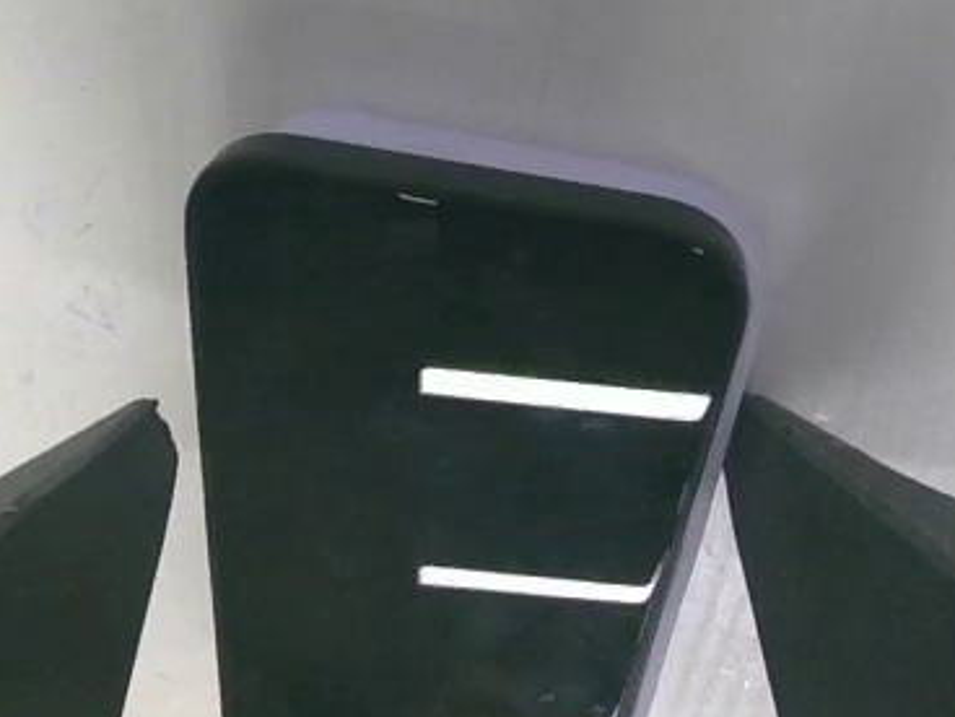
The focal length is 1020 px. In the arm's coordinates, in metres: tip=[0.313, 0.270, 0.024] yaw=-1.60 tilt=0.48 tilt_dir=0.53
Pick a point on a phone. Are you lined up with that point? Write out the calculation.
Phone: pixel (473, 349)
Spot straight below the gripper: (447, 419)
Error right in the picture ≈ 0.006 m
Error up in the picture ≈ 0.016 m
Picture right, in the arm's axes = (cos(yaw), sin(yaw)) = (cos(-1.60), sin(-1.60)) = (-0.029, -1.000)
Picture up, in the arm's axes = (-sin(yaw), cos(yaw)) = (1.000, -0.029)
Move = error right · picture right + error up · picture up = 0.006 · (-0.029, -1.000) + 0.016 · (1.000, -0.029) = (0.016, -0.006) m
Goal = tip + move = (0.313, 0.270) + (0.016, -0.006) = (0.329, 0.264) m
Length of the move = √(0.016² + (-0.006)²) = 0.017 m
Lined up (within 0.02 m)? 0.017 < 0.02, so yes
